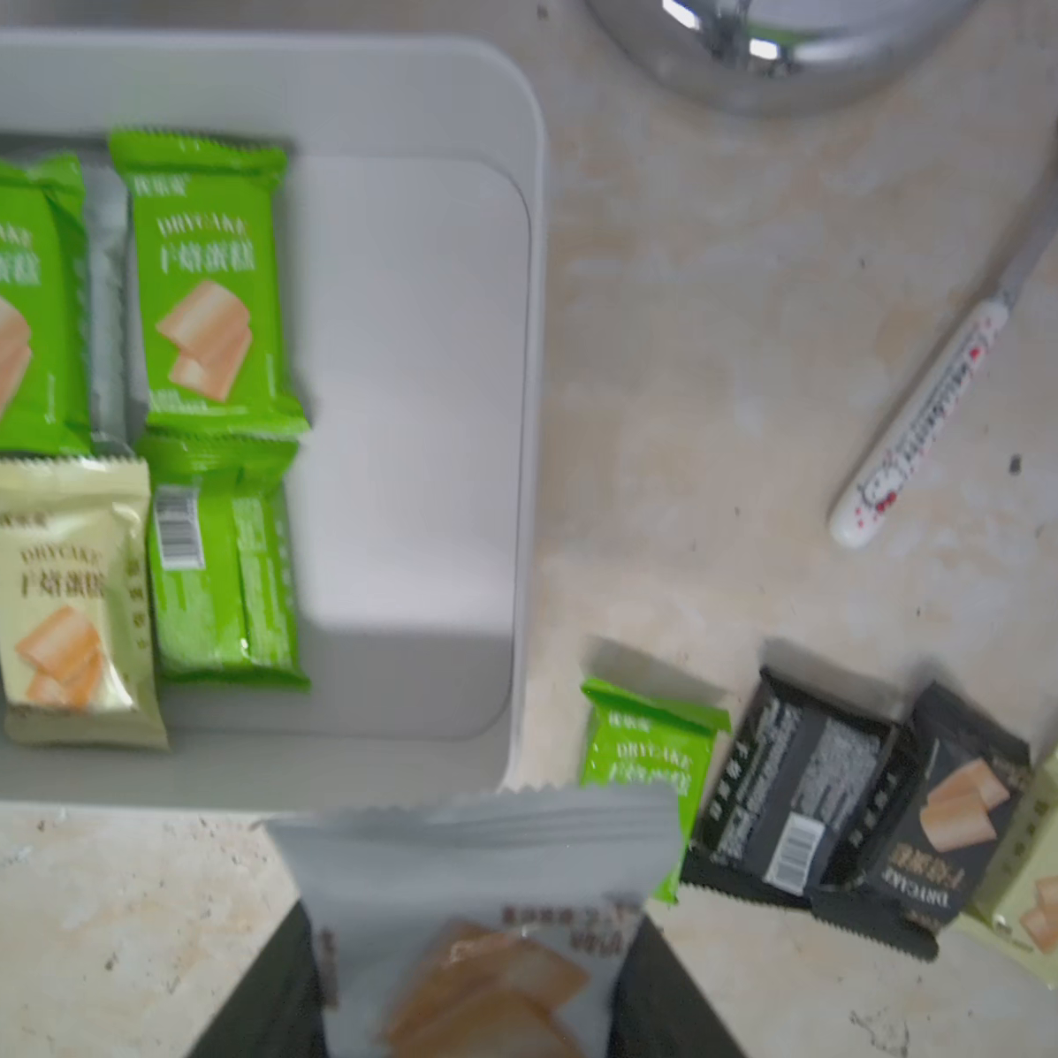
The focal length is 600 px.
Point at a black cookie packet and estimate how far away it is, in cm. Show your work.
Position in the image: (807, 757)
Edges: (746, 899), (831, 701)
Size in pixels = √((831 - 746)² + (899 - 701)²) = 215 px
Actual size ≈ 7.3 cm
Distance = focal length · actual size / size in pixels = 600 · 7.3 / 215 = 20.4 cm
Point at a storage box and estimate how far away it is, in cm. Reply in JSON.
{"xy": [406, 123], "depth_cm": 17.1}
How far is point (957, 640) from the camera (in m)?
0.21
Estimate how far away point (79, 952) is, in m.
0.24
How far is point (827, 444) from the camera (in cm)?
20.4
